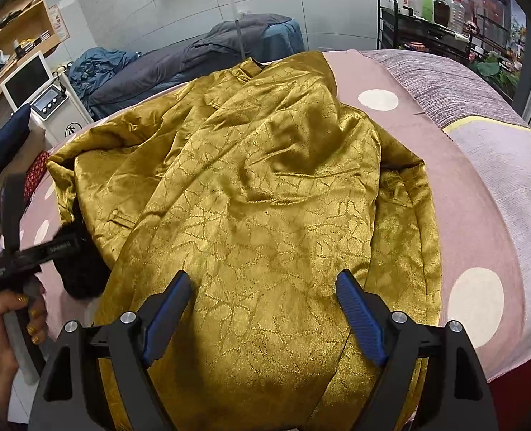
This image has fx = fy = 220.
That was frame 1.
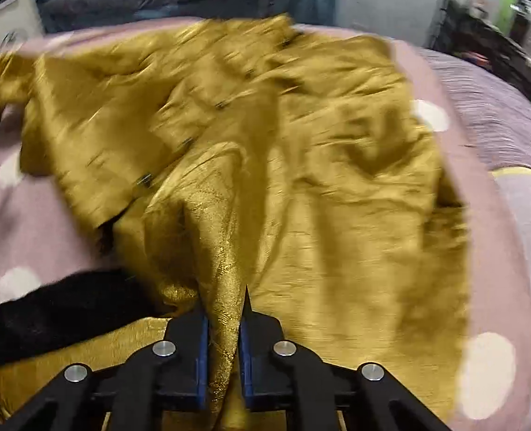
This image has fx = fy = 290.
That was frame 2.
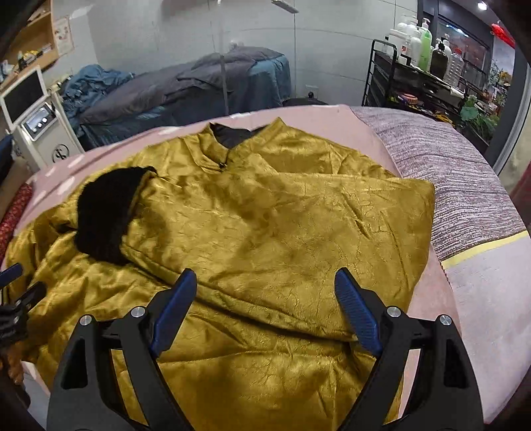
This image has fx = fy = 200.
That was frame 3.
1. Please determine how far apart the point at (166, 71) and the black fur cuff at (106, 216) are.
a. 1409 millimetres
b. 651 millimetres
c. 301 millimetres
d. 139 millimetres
a
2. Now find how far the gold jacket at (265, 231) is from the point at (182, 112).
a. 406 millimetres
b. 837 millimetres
b
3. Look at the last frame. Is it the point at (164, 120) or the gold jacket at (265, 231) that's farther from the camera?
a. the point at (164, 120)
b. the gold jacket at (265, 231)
a
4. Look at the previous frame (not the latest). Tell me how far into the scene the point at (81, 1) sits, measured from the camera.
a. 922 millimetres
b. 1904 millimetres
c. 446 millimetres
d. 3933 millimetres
a
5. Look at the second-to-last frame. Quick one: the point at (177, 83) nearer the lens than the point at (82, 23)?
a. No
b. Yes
b
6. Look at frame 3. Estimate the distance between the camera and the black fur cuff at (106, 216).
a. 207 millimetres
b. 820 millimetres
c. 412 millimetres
a
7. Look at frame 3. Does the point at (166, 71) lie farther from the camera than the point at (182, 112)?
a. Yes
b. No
a
